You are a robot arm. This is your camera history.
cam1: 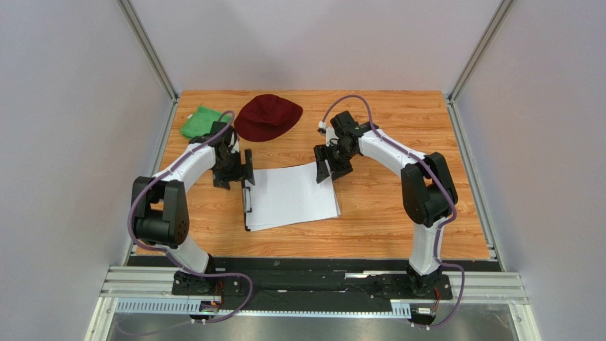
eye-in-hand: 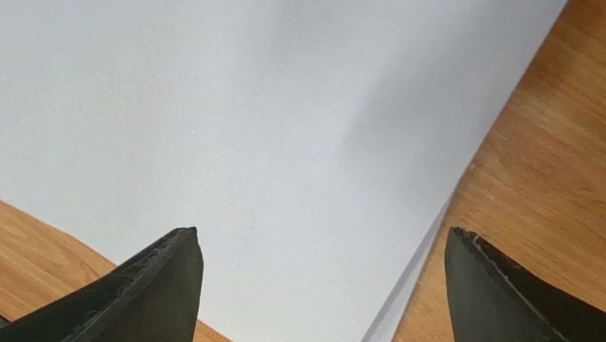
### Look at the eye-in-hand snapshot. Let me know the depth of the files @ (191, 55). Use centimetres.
The depth is 21.2 cm.

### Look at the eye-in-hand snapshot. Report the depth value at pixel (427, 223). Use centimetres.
That's 20.9 cm.

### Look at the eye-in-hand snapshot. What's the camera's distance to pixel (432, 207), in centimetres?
It's 20.4 cm away.

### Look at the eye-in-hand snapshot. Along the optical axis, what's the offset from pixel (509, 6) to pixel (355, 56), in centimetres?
It's 2.6 cm deeper.

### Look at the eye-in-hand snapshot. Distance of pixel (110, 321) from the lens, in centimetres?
Pixel (110, 321) sits about 9.0 cm away.

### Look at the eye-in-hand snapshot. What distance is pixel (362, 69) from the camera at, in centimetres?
About 18.9 cm from the camera.

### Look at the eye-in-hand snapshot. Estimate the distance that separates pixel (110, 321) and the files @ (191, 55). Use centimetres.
Around 13.7 cm.

